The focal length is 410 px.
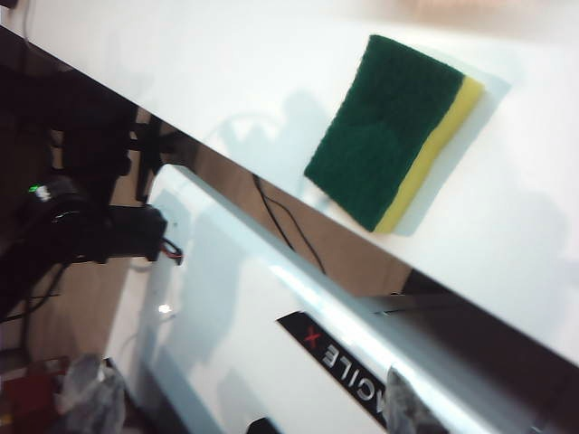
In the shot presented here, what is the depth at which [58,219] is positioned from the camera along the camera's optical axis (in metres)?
0.395

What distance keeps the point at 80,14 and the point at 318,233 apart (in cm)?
90.4

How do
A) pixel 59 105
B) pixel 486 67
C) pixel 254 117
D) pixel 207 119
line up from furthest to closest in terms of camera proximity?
pixel 59 105 → pixel 207 119 → pixel 254 117 → pixel 486 67

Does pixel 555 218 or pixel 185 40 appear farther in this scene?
pixel 185 40

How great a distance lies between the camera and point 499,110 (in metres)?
0.229

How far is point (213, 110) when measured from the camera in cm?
42.9

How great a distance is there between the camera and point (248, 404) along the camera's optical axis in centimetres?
37.7

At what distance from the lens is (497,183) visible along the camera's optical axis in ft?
0.752

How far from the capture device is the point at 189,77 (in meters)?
0.465

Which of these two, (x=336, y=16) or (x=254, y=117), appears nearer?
(x=336, y=16)

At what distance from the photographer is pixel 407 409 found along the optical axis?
0.088 meters

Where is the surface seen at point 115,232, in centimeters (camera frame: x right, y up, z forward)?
(-19.3, -1.8, 44.5)

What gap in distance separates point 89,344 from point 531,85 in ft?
10.879

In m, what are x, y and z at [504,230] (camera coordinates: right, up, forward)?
(0.115, -0.008, 0.226)

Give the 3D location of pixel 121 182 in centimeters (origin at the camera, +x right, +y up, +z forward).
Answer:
(-102.5, 19.9, 244.7)

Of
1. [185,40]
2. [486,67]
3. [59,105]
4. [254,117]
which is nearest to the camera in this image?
[486,67]

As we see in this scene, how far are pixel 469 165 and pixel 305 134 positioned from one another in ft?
0.450

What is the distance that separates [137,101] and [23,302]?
29.0 cm

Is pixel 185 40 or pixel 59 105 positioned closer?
pixel 185 40

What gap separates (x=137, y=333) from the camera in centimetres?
53.6

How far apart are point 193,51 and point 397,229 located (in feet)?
1.064

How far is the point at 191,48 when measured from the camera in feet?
1.523

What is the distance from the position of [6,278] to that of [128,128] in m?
1.425
